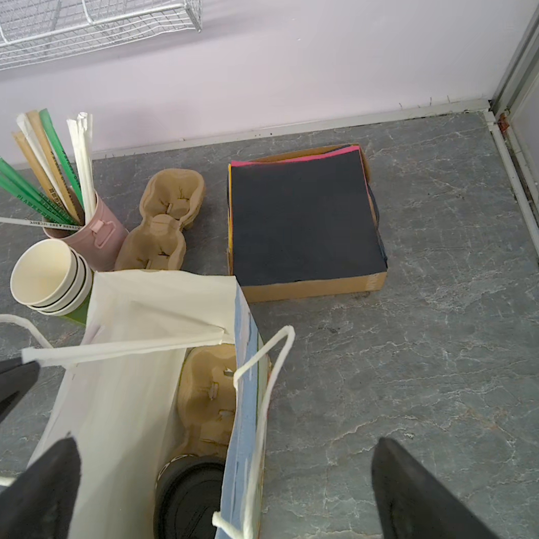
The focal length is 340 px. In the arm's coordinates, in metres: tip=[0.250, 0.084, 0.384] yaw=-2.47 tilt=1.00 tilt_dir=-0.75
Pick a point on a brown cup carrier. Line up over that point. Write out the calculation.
Brown cup carrier: pixel (206, 391)
Going straight down, the gripper lands at: (294, 466)
Error right in the image ≈ -0.105 m
Error up in the image ≈ 0.082 m
Image right, in the arm's axes = (cos(yaw), sin(yaw)) = (cos(-2.47), sin(-2.47)) = (-0.783, -0.622)
Image up, in the arm's axes = (-sin(yaw), cos(yaw)) = (0.622, -0.783)
Move = error right * image right + error up * image up = -0.105 * (-0.783, -0.622) + 0.082 * (0.622, -0.783) = (0.133, 0.001) m
New position = tip + move = (0.250, 0.084) + (0.133, 0.001) = (0.383, 0.085) m
Length of the move = sqrt(0.133^2 + 0.001^2) = 0.133 m
Lined up to begin with (within 0.02 m)? 0.133 >= 0.02, so no
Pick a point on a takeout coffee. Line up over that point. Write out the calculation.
Takeout coffee: pixel (187, 519)
Going straight down, the gripper lands at: (294, 466)
Error right in the image ≈ -0.087 m
Error up in the image ≈ -0.037 m
Image right, in the arm's axes = (cos(yaw), sin(yaw)) = (cos(-2.47), sin(-2.47)) = (-0.783, -0.622)
Image up, in the arm's axes = (-sin(yaw), cos(yaw)) = (0.622, -0.783)
Move = error right * image right + error up * image up = -0.087 * (-0.783, -0.622) + (-0.037) * (0.622, -0.783) = (0.045, 0.083) m
New position = tip + move = (0.250, 0.084) + (0.045, 0.083) = (0.295, 0.167) m
Length of the move = sqrt(0.045^2 + 0.083^2) = 0.094 m
Lined up to begin with (within 0.02 m)? 0.094 >= 0.02, so no
